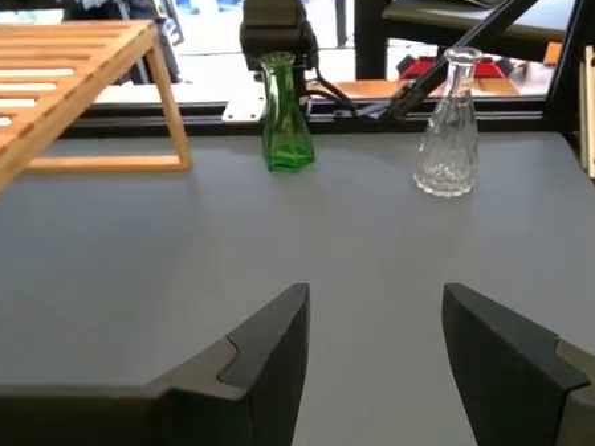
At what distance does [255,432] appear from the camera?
61mm

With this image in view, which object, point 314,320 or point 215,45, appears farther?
point 215,45

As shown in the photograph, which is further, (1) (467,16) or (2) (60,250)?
(1) (467,16)

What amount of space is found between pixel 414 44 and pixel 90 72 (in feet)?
2.188

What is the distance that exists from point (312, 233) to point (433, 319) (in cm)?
14.7

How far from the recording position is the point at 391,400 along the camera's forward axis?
0.288 m

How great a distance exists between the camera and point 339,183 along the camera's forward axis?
0.488 metres

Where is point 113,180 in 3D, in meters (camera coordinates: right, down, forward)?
(-0.218, -0.050, 0.530)

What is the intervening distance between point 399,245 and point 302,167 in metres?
0.171

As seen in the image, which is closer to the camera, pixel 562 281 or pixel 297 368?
pixel 297 368

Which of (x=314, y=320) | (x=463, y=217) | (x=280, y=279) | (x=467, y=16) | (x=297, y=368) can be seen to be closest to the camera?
(x=297, y=368)

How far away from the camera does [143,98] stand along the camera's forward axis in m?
0.693

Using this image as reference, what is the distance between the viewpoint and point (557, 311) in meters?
0.328

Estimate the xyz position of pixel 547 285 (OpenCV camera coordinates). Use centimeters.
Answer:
(21.5, 5.3, 34.9)

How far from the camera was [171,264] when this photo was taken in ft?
1.348

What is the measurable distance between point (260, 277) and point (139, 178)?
0.761ft

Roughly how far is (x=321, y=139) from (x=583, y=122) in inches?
12.48

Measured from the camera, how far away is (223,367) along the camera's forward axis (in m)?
0.065

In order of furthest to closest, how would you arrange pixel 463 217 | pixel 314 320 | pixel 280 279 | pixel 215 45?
1. pixel 215 45
2. pixel 463 217
3. pixel 280 279
4. pixel 314 320

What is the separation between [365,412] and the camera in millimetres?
285

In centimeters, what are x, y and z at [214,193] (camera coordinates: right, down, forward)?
(-9.3, -3.3, 49.2)

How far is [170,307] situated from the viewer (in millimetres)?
371

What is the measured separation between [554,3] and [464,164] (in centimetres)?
51.0
